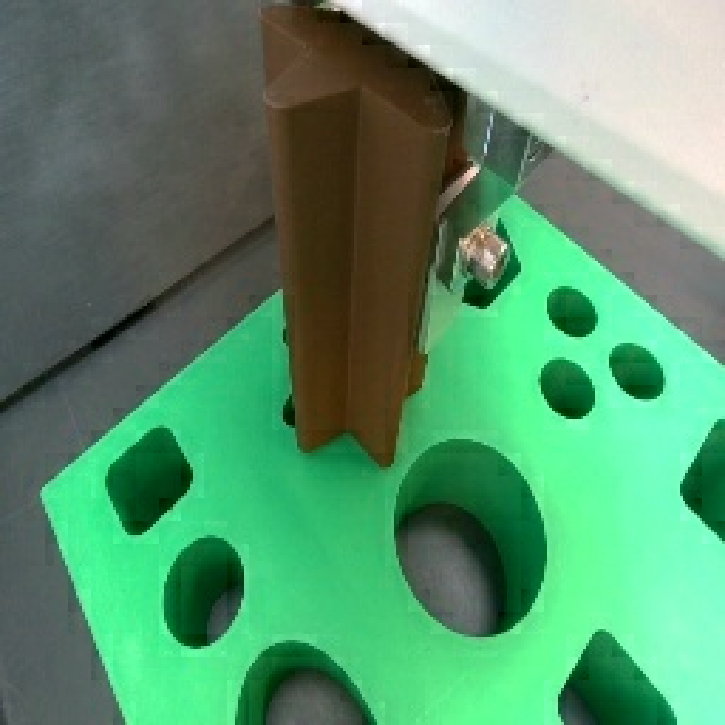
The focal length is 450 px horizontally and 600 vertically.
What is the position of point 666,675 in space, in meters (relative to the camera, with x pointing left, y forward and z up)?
(-0.096, 0.135, -0.071)

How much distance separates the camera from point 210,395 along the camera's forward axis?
0.18 meters

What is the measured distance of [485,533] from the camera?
0.20 metres

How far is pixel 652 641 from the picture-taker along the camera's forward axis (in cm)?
13.9

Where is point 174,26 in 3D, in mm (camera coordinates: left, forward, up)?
(101, 247, 143)

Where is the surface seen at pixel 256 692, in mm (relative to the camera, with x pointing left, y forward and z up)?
(33, 149, -83)

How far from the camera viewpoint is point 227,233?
27.3cm

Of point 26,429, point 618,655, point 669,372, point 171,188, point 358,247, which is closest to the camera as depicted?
point 358,247

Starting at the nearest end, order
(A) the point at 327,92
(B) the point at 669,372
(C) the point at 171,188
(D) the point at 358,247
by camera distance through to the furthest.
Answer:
(A) the point at 327,92
(D) the point at 358,247
(B) the point at 669,372
(C) the point at 171,188

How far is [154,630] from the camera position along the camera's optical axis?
0.14m

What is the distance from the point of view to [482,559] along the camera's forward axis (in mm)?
196

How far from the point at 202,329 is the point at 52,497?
0.360 feet

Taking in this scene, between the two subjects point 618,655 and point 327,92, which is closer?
point 327,92

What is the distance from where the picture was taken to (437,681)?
0.440ft

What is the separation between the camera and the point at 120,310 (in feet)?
0.82

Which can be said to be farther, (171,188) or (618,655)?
(171,188)

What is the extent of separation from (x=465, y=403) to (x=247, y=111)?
19.3 centimetres

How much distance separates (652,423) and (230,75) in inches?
10.15

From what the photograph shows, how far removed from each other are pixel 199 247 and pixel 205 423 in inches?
4.80

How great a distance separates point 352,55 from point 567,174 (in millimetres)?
265

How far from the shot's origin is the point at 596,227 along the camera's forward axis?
0.29 m

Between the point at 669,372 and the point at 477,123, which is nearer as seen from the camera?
the point at 477,123
